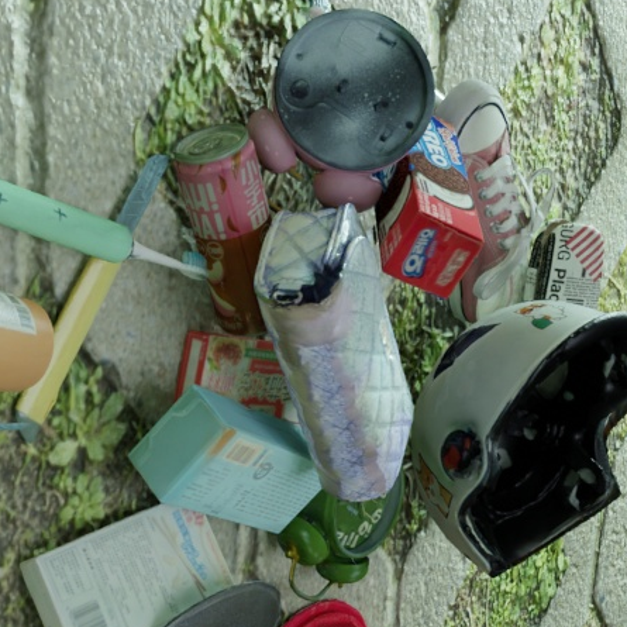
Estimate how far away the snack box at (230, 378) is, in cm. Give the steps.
Edges: (174, 389), (297, 416)
Actual span ≈ 9.9 cm
Span in the image = sqrt((297 - 174)^2 + (416 - 389)^2) = 126 px
Focal length ≈ 1290 px
Distance from the camera = focal length * actual span / span in the image = 1290 * 9.9 / 126 = 101.4 cm
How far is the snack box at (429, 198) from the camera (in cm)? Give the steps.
Edges: (428, 122), (455, 289)
Actual span ≈ 12.9 cm
Span in the image = sqrt((455 - 428)^2 + (289 - 122)^2) = 169 px
Distance from the camera = focal length * actual span / span in the image = 1290 * 12.9 / 169 = 98.5 cm
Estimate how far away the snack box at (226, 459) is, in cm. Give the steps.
Edges: (148, 431), (313, 497)
Actual span ≈ 13.3 cm
Span in the image = sqrt((313 - 148)^2 + (497 - 431)^2) = 178 px
Distance from the camera = focal length * actual span / span in the image = 1290 * 13.3 / 178 = 96.4 cm
